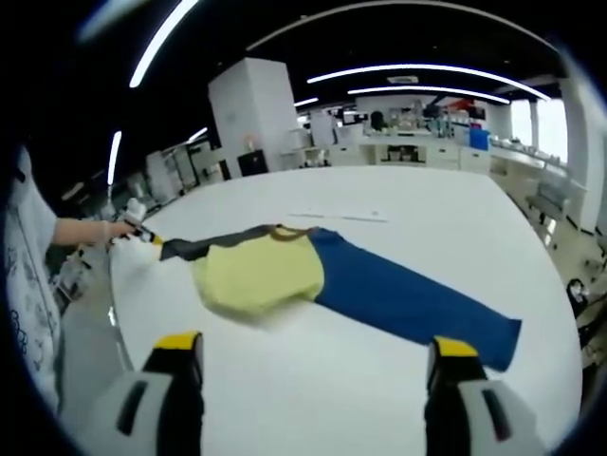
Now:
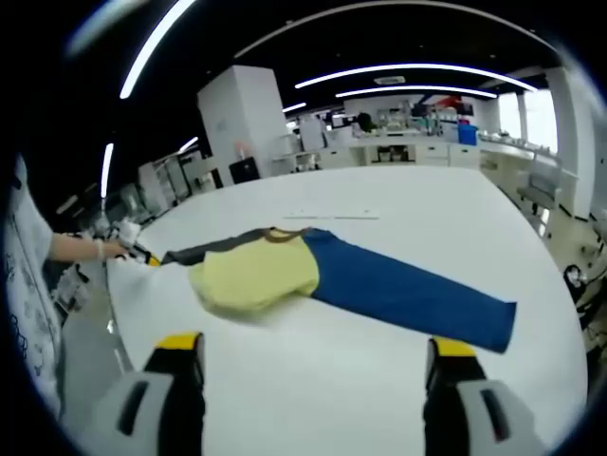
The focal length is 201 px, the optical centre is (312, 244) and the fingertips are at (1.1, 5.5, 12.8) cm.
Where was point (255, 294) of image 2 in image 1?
[258, 295]
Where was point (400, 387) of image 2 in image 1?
[399, 399]
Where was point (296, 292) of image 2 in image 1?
[299, 295]
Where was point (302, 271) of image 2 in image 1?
[306, 273]
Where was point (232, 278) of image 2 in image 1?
[235, 277]
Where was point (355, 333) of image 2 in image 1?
[357, 343]
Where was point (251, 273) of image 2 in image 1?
[255, 272]
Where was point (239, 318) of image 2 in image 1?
[241, 319]
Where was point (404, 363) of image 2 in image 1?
[405, 375]
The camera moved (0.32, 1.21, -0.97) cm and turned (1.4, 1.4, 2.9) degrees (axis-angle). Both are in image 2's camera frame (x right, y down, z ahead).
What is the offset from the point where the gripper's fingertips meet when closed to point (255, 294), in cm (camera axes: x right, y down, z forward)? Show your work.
In image 1: (258, 295)
Lens distortion: small
Without the rotation = (258, 295) rotated by (-1.4, -1.4, -2.9) degrees = (255, 303)
Parallax in y = 303 - 294 = 9 px, too small to triangulate
Estimated depth ~ 29.6 cm
Right of the camera ~ -8.7 cm
Down from the camera ~ 7.7 cm
Offset = (right, down, depth) - fingertips = (-8.7, 7.7, 29.6) - (1.1, 5.5, 12.8) = (-9.8, 2.2, 16.8) cm
If I closed now, would that point be between the fingertips? no
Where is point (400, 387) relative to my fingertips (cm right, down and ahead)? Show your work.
In image 1: (399, 399)
Lens distortion: too large to triangulate
Estimated depth ~ 15.5 cm
Right of the camera ~ 9.2 cm
Down from the camera ~ 14.8 cm
Offset = (right, down, depth) - fingertips = (9.2, 14.8, 15.5) - (1.1, 5.5, 12.8) = (8.1, 9.3, 2.7) cm
If I closed now, would that point be between the fingertips? no
